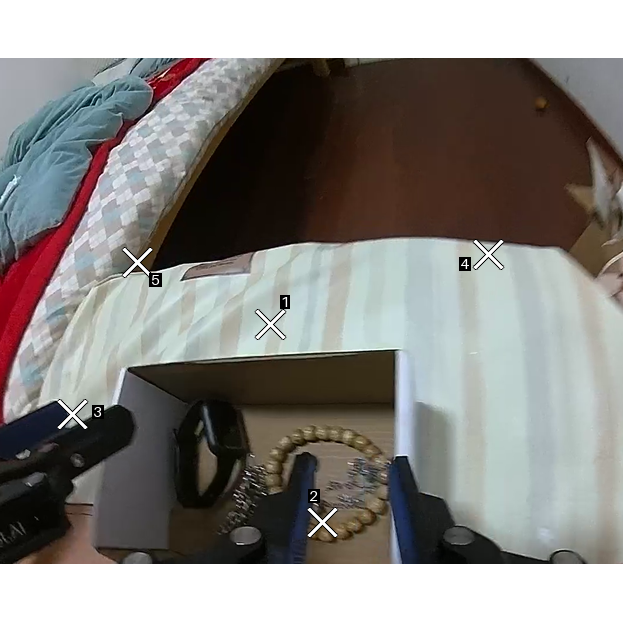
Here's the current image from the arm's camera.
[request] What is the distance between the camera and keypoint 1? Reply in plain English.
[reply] The camera is separated from keypoint 1 by 10.9 inches.
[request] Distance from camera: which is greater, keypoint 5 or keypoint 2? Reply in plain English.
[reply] Measured from the camera, the farther of keypoint 5 and keypoint 2 is keypoint 5.
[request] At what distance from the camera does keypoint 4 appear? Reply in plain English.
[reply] Measured from the camera, keypoint 4 is 9.6 inches away.
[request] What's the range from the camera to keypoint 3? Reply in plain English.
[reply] From the viewpoint of this photo, keypoint 3 is 12.1 inches away.
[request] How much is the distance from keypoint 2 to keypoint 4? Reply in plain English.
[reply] The straight-line distance between keypoint 2 and keypoint 4 is 8.6 inches.
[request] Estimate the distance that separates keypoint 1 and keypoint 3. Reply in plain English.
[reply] A straight line from keypoint 1 to keypoint 3 would be 9.5 inches long.
